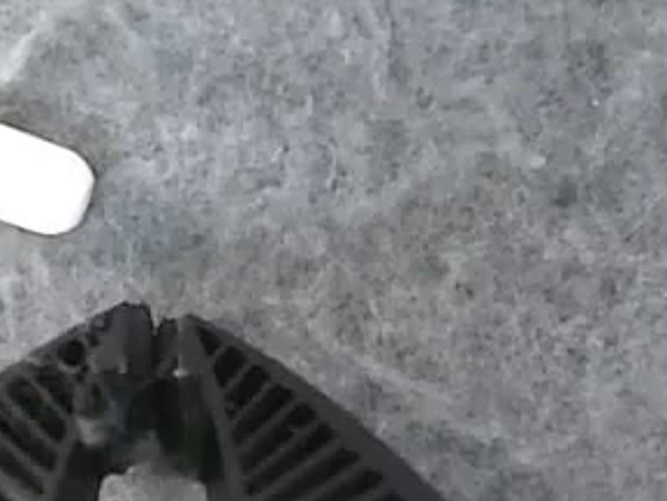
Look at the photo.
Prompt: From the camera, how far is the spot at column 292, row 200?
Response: The camera sees the spot at column 292, row 200 at a depth of 14.3 cm.

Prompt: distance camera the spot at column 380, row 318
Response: The camera sees the spot at column 380, row 318 at a depth of 14.4 cm.

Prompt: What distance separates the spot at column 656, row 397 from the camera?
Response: The spot at column 656, row 397 is at a depth of 14.7 cm.

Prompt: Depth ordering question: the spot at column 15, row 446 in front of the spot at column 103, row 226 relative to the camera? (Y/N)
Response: Y

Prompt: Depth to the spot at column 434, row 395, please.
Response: The z-distance from the camera to the spot at column 434, row 395 is 14.5 cm.

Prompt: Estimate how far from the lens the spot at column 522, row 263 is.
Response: Along the camera's viewing axis, the spot at column 522, row 263 is 14.6 cm out.

